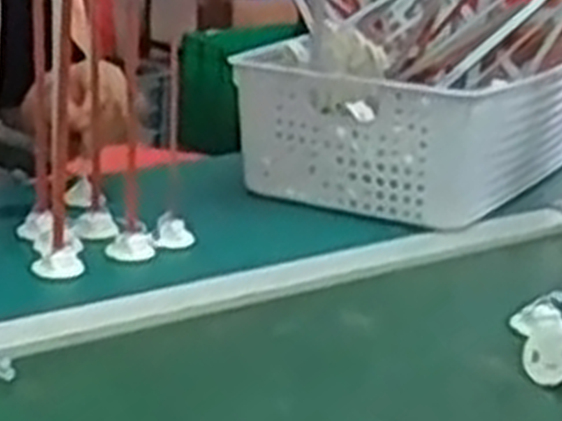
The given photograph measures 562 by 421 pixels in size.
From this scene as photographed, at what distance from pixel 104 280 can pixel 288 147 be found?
26.0 cm

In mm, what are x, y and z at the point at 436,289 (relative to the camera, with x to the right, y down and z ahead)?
(122, 62, 1022)

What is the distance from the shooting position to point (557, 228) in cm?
117.8

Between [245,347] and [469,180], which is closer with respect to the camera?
[245,347]

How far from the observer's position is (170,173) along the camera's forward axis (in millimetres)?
1093

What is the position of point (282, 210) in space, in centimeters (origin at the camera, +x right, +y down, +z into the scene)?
(0.1, 0.0, 118.6)

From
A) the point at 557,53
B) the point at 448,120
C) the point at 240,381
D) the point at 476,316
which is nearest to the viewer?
the point at 240,381

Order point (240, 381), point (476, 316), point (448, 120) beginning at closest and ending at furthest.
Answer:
point (240, 381) < point (476, 316) < point (448, 120)

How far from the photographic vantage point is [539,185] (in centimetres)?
130.6

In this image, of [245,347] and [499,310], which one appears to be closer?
[245,347]

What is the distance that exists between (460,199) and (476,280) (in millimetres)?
99

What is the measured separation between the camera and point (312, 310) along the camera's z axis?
0.95m

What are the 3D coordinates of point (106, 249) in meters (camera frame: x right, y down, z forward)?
(-0.142, 0.032, 1.032)

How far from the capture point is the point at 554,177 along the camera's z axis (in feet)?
4.27

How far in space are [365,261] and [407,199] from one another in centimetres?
13.7

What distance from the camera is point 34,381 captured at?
80.7cm

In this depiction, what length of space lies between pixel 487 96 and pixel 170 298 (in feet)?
1.19

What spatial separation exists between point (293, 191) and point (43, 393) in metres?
0.47

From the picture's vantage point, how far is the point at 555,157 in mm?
1309

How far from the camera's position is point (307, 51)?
1.27 m

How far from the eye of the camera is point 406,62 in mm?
1213

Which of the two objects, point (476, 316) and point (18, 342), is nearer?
point (18, 342)

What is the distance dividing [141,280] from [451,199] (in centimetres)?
28.8
